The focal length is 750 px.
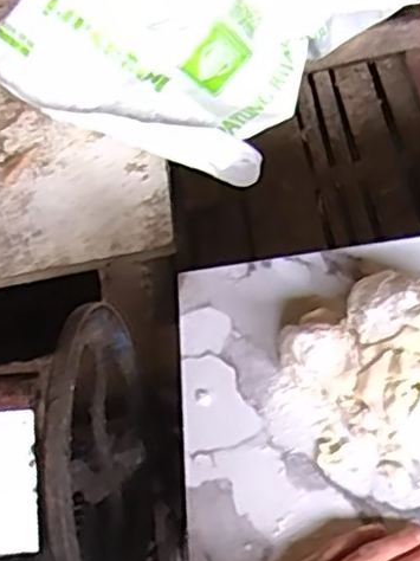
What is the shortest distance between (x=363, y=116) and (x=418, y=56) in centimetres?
13.2

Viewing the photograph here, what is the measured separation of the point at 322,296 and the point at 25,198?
0.52 meters

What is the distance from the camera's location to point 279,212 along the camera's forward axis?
1176mm

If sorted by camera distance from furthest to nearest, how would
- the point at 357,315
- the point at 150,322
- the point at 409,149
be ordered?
the point at 409,149
the point at 150,322
the point at 357,315

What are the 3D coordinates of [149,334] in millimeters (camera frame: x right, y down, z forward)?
(-72, 64, 932)

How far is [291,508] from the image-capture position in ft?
1.97

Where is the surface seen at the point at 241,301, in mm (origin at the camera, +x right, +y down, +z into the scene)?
(30, 18, 690)

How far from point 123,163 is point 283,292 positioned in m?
0.43

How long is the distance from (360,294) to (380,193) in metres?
0.58

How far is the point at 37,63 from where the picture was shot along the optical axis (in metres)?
1.02

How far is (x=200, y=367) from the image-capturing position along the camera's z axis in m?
0.67

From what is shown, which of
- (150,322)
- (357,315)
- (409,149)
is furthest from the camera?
(409,149)

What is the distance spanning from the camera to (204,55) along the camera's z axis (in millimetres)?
1013

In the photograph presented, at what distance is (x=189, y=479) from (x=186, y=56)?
614 mm

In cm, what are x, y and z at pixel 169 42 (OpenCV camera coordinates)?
(-5.6, -33.0, 101.6)

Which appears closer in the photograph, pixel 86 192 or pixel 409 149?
pixel 86 192

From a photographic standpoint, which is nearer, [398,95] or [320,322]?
[320,322]

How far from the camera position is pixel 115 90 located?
1022 mm

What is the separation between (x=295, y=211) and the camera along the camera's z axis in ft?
3.83

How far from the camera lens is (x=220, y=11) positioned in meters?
0.98

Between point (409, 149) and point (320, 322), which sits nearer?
point (320, 322)

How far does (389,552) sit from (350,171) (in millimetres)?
743

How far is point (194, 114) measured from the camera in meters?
1.02
